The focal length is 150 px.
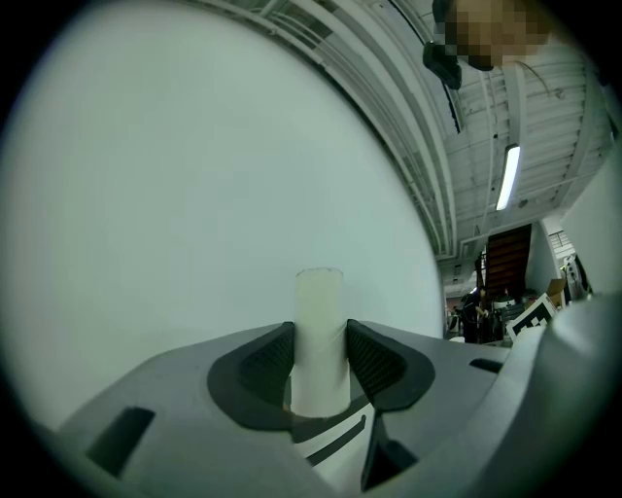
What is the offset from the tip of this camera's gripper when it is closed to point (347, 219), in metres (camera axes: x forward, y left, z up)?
(0.364, -0.098, 0.147)

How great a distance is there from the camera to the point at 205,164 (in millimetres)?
209

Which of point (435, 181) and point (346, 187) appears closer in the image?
point (346, 187)

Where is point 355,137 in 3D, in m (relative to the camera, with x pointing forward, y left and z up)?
(0.713, -0.228, 0.634)

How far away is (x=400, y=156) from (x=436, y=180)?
49.6 cm

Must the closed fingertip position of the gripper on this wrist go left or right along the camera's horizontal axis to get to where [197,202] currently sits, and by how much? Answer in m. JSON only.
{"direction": "left", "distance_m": 0.199}

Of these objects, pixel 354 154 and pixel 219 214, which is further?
pixel 354 154

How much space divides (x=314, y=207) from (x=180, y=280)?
0.325 meters

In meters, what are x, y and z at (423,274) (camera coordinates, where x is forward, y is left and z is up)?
(1.287, -1.098, -0.278)

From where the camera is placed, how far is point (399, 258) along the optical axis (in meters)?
0.790

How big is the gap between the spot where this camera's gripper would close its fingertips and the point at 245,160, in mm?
326

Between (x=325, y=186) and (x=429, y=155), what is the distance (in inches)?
52.60

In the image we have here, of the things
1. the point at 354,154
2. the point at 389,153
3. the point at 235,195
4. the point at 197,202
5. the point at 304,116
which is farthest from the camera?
the point at 389,153

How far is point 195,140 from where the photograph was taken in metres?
0.198

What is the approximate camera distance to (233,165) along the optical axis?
0.811 feet

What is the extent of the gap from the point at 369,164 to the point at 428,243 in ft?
6.647

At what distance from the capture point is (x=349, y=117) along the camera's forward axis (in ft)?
2.465

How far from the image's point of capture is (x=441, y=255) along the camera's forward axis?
2763mm

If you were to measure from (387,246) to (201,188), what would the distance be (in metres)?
0.728

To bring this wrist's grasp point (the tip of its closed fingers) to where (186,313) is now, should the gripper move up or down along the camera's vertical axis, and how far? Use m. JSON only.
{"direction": "down", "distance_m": 0.037}

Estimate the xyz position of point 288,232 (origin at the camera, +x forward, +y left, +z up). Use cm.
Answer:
(30.8, 5.8, 3.1)

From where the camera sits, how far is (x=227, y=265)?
20.9 cm

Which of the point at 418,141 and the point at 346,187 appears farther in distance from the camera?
the point at 418,141

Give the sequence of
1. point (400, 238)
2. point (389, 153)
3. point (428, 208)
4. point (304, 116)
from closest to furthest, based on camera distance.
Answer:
point (304, 116), point (400, 238), point (389, 153), point (428, 208)

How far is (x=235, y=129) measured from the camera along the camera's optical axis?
0.846ft

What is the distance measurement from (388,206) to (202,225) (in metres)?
0.894

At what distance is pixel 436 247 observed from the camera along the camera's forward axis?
2656 millimetres
